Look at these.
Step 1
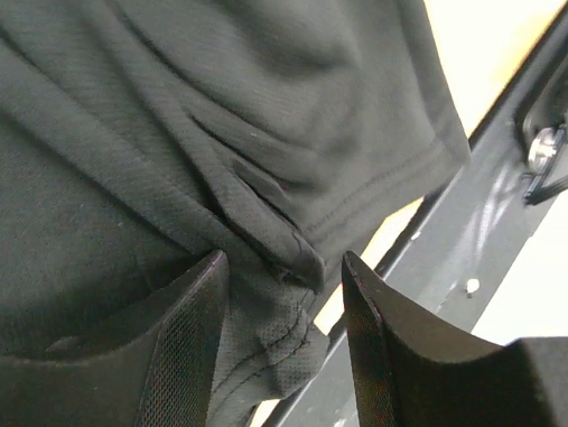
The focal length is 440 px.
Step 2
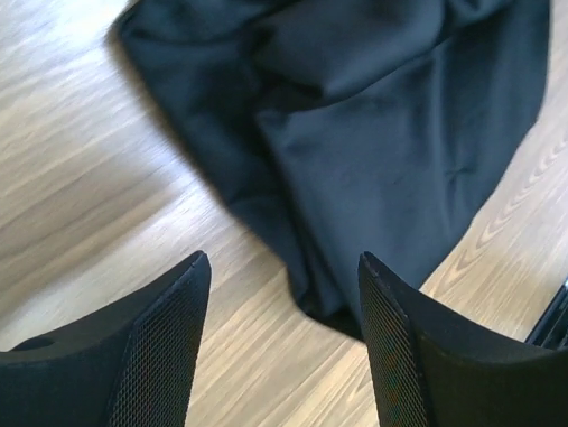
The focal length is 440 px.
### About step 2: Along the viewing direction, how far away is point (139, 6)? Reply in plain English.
Seen from the camera, point (139, 6) lies at a depth of 155 millimetres.

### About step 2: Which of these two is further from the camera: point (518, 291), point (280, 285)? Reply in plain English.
Measured from the camera, the farther of point (518, 291) and point (280, 285) is point (518, 291).

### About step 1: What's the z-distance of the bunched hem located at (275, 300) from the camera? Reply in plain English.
From the lens, the bunched hem located at (275, 300) is about 160 millimetres away.

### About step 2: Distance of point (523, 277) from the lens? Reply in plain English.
The depth of point (523, 277) is 436 millimetres.

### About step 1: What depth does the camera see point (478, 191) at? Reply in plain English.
The camera sees point (478, 191) at a depth of 254 millimetres.

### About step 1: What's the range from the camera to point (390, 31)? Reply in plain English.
Looking through the camera, point (390, 31) is about 168 millimetres away.

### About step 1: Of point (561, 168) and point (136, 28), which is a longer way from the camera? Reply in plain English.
Comparing point (136, 28) and point (561, 168), the more distant object is point (561, 168).

